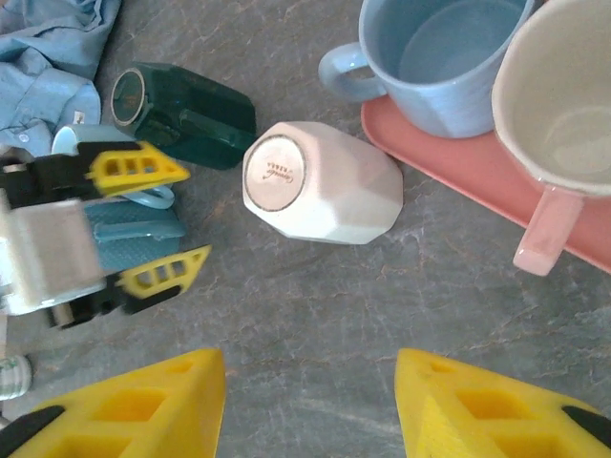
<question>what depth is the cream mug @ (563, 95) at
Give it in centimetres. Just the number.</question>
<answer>21.0</answer>
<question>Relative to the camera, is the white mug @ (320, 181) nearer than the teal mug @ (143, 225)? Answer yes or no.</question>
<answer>Yes</answer>
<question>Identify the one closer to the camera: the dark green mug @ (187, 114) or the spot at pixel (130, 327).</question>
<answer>dark green mug @ (187, 114)</answer>
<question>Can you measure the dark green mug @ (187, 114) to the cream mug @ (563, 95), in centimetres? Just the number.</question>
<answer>26.3</answer>
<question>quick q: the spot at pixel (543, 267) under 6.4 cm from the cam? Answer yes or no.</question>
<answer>No</answer>
